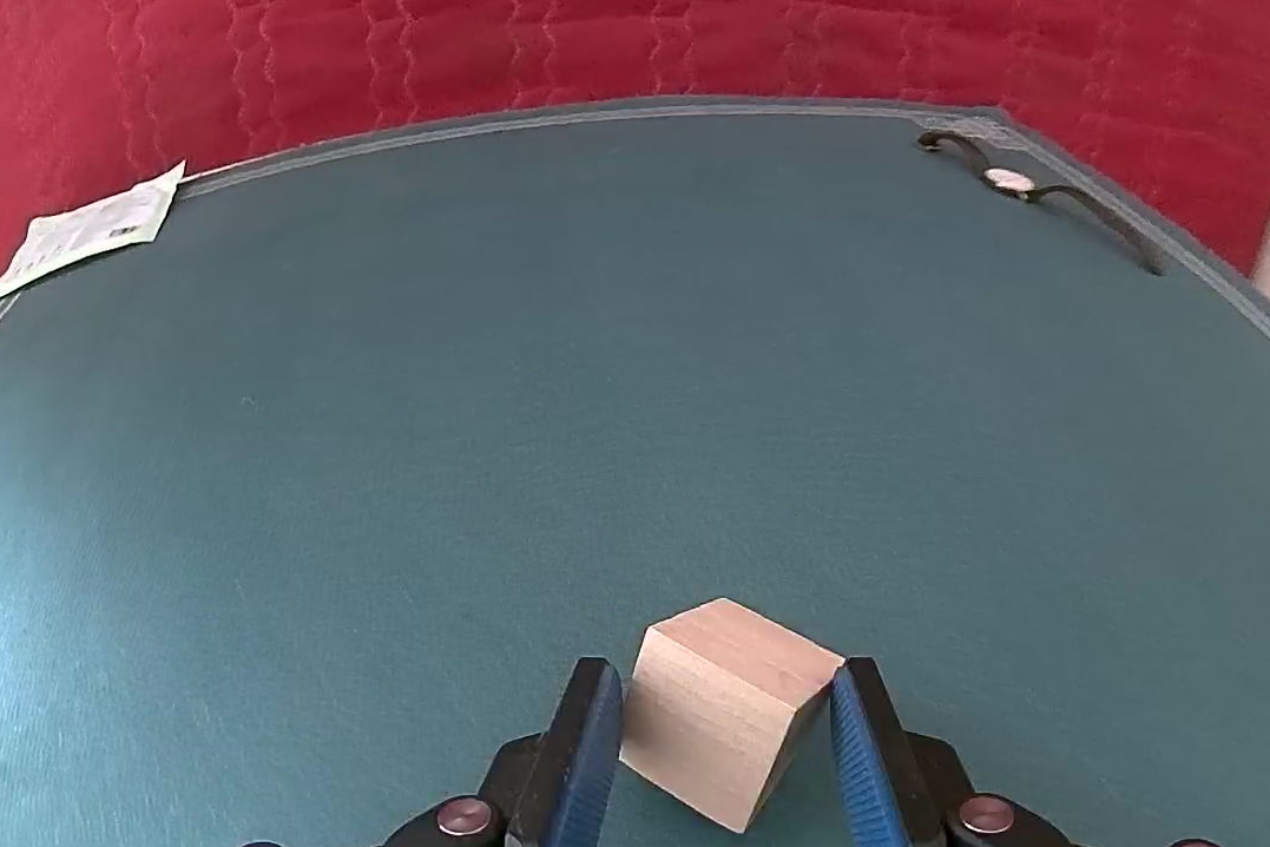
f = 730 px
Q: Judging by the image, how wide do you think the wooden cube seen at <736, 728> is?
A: 3.1 centimetres
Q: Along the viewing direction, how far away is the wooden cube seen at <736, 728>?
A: 11.8 centimetres
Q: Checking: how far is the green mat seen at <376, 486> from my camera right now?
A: 19.0 centimetres
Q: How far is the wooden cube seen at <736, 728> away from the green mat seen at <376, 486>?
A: 13.1 centimetres
